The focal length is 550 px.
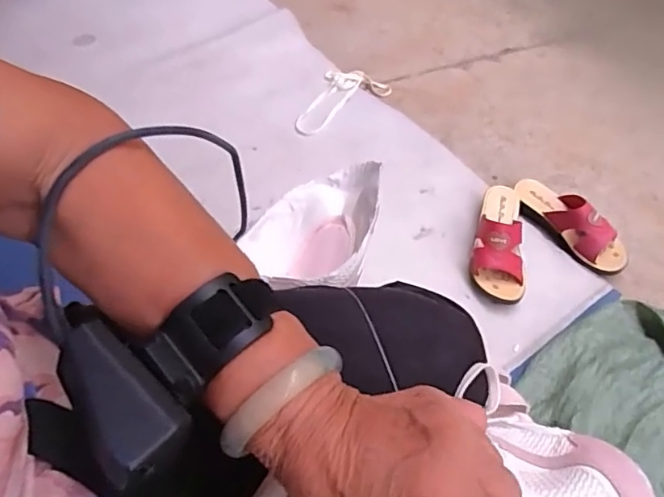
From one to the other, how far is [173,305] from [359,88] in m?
1.023

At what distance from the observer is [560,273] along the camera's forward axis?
35.59 inches

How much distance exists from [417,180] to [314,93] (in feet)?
1.179

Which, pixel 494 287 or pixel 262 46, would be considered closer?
pixel 494 287

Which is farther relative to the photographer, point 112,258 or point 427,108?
point 427,108

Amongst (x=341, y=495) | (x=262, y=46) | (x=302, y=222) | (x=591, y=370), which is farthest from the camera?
(x=262, y=46)

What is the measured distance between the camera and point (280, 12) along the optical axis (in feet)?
4.420

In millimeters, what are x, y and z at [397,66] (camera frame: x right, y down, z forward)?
(156, -431, 1243)

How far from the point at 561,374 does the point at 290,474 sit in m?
0.632

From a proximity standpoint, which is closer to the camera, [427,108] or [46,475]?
[46,475]

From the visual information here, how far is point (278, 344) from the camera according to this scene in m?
0.271

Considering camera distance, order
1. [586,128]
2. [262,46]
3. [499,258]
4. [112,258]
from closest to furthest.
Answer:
[112,258], [499,258], [586,128], [262,46]

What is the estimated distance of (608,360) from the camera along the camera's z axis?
78.0 centimetres

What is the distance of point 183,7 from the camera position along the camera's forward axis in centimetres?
145.4

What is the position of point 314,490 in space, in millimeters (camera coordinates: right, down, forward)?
(-6, 100, 246)

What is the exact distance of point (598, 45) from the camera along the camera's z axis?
53.26 inches

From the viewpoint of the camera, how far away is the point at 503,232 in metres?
0.860

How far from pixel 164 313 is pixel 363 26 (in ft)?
4.020

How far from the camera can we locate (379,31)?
1.332 metres

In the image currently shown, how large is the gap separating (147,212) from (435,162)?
792mm

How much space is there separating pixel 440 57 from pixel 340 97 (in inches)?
11.40

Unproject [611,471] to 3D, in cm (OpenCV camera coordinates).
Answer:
(15.9, 12.5, 30.9)

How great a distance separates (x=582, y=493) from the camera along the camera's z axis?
29.8 centimetres
